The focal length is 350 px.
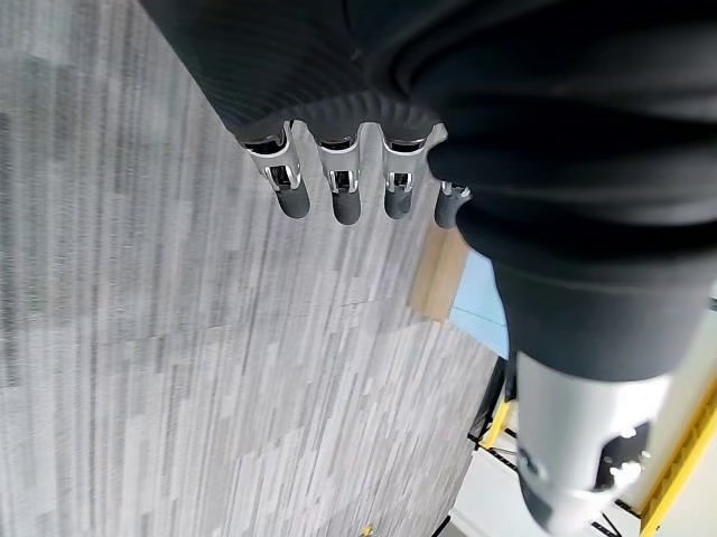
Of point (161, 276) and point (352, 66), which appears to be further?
point (161, 276)

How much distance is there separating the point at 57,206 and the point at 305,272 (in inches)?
16.71

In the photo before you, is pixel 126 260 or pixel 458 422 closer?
pixel 126 260

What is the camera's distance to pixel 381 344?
43.76 inches

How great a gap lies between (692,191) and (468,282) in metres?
0.991

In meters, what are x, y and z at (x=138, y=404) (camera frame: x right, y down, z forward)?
(-0.397, 0.202, 0.613)

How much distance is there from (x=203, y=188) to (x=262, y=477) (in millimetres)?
768

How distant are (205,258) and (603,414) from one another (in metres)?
0.632

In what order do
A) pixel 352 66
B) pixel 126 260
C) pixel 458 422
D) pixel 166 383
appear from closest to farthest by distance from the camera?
pixel 352 66 → pixel 126 260 → pixel 166 383 → pixel 458 422

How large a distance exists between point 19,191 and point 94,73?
16.7 centimetres

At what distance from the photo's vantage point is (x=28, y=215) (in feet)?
1.389

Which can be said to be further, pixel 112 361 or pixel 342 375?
pixel 342 375

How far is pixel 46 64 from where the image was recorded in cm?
38.7

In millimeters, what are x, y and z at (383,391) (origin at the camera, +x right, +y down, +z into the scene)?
(62, 364, 1244)

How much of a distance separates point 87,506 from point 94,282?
1.381ft

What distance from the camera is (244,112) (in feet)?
0.298

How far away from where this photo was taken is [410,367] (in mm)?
1328

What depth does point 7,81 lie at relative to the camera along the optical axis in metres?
0.369

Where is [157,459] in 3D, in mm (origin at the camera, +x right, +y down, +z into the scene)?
(-406, 333, 685)

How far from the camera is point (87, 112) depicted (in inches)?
16.88

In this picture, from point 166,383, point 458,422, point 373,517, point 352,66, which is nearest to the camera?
point 352,66

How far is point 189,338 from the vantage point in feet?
2.093

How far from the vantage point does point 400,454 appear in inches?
62.53
